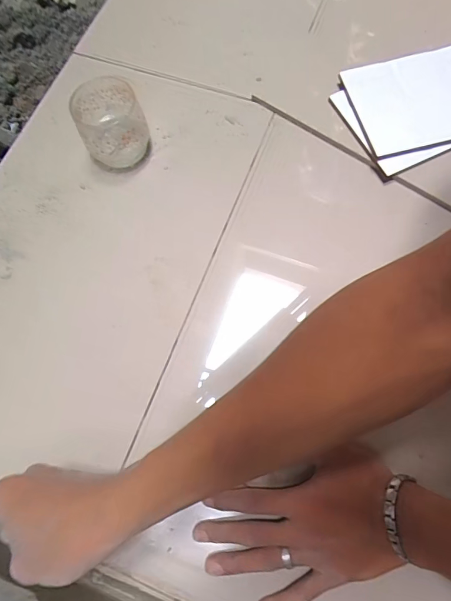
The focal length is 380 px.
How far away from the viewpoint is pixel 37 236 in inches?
17.83

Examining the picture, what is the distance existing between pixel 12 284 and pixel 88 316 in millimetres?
101

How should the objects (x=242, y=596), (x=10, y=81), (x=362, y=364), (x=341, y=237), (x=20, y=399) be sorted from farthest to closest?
(x=10, y=81), (x=341, y=237), (x=20, y=399), (x=242, y=596), (x=362, y=364)

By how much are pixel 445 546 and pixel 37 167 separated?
554 mm

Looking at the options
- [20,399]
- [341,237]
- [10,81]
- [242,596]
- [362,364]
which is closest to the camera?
[362,364]

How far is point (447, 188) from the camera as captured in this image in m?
0.435

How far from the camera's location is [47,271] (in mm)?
439

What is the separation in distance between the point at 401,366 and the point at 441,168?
1.066 ft

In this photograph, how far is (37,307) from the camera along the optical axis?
1.396ft

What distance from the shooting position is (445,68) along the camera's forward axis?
0.479m

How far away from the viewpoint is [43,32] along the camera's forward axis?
2.011 ft

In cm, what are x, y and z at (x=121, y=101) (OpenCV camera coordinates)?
(-12.5, -24.0, 46.2)

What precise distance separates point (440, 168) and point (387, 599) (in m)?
0.438

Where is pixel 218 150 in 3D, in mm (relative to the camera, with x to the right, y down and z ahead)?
(-9, -189, 483)

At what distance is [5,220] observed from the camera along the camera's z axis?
0.456 meters

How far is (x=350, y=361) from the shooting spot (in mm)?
224

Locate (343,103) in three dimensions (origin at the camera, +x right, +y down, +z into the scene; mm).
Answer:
(145, -243, 472)

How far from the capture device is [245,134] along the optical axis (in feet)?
1.590

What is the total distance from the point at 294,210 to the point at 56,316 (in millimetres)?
301

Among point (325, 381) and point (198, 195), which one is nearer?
point (325, 381)

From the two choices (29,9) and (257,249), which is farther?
(29,9)

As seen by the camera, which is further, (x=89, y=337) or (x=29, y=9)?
(x=29, y=9)

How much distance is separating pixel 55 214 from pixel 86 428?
253 mm
